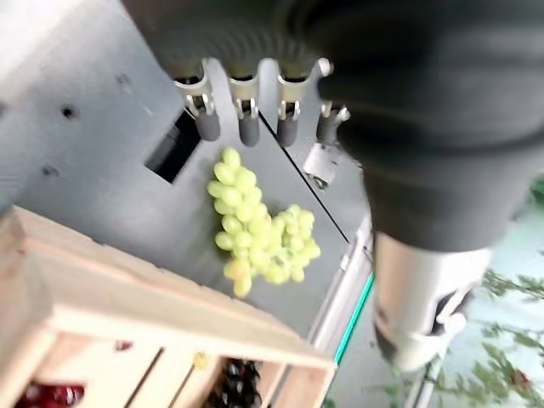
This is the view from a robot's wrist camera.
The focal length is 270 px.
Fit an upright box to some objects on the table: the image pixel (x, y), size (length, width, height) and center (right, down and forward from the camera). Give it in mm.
green grape bunch: [279, 248], [162, 151, 67], [-2, 20, 348] mm

